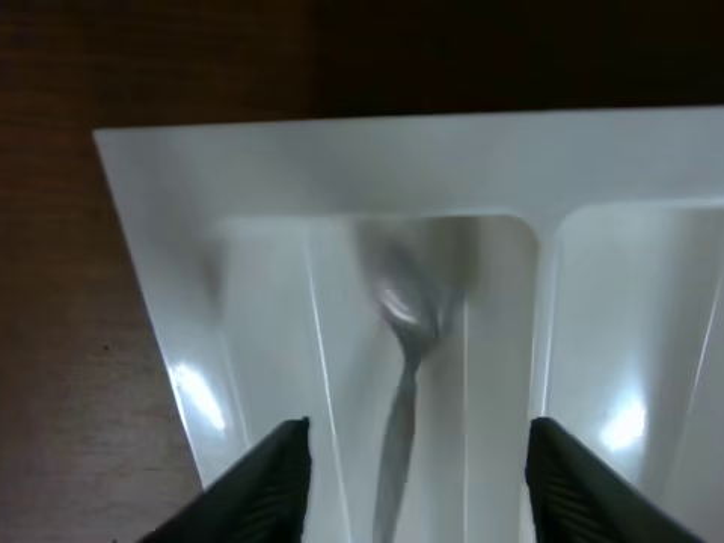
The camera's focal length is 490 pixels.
forward reach from the jaw tips to the spoon at 415,302: 7.5 cm
